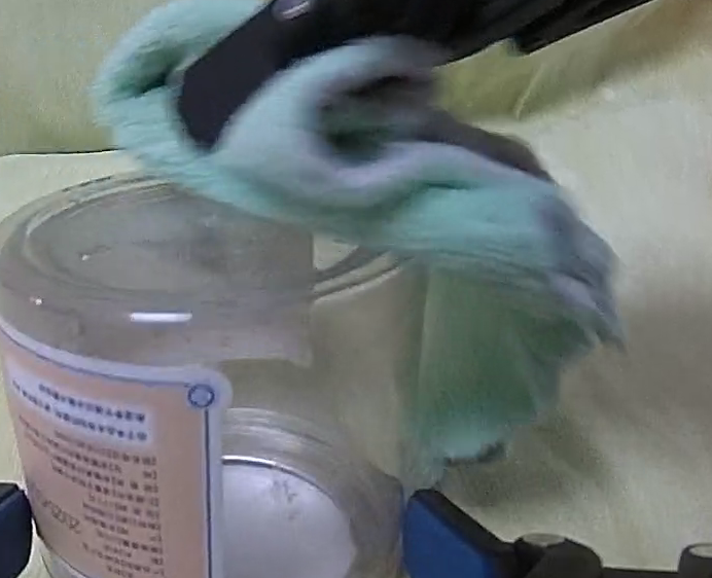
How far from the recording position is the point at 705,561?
0.298 ft

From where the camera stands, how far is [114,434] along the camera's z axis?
3.88 inches

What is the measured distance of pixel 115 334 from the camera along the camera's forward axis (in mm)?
95

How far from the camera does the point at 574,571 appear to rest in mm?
91
